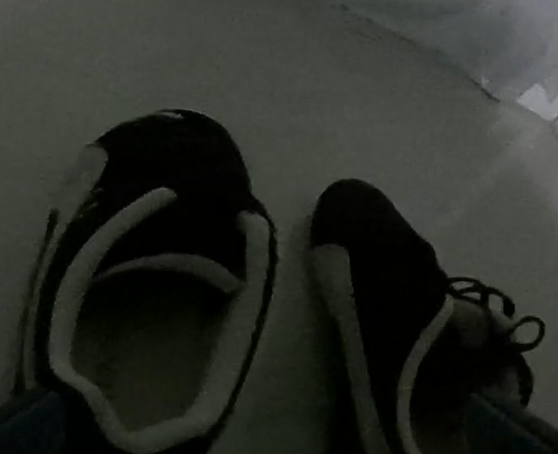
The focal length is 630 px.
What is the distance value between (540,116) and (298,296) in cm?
61.1

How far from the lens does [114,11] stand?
1.503 ft

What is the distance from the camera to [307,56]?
57.2 centimetres

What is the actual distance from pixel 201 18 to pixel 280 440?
37.2cm

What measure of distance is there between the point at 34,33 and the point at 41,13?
0.097 ft

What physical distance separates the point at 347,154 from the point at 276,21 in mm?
183

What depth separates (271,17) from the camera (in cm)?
59.1

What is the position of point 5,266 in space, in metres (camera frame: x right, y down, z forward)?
(-0.127, 0.018, 0.274)

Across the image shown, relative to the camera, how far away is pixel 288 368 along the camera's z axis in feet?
1.056

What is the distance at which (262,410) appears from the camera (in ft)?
0.971

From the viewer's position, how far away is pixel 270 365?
1.039ft

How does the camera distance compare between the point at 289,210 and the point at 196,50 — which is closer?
the point at 289,210

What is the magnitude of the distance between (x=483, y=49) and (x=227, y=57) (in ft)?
1.337

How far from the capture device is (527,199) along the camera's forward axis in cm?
61.9

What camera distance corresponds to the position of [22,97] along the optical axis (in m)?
0.349

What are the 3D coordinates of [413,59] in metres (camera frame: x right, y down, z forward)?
(0.158, -0.196, 0.708)

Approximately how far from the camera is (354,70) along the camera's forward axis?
1.971 ft

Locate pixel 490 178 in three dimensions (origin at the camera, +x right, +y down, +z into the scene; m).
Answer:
(0.212, -0.049, 0.602)

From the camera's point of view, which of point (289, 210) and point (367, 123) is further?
point (367, 123)

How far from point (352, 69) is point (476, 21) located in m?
0.238
